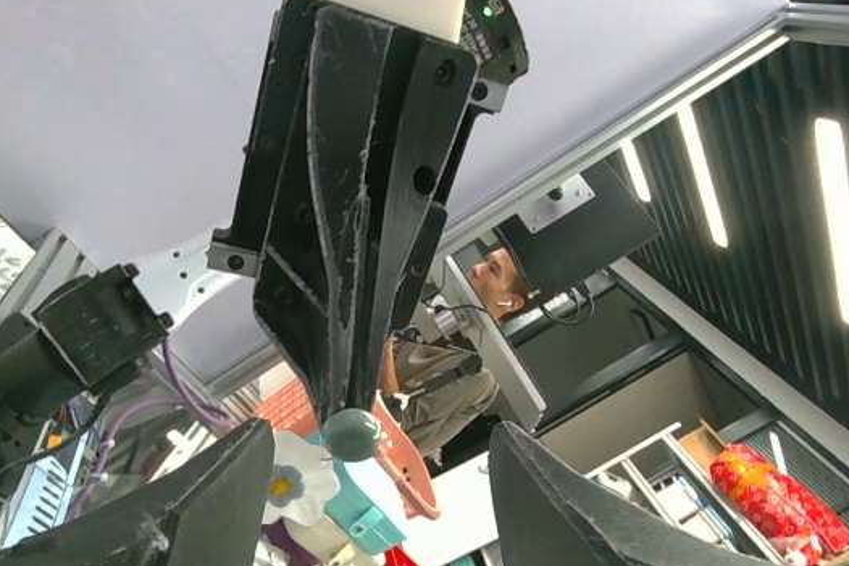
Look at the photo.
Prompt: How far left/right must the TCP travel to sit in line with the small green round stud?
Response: Left by 0.6 centimeters.

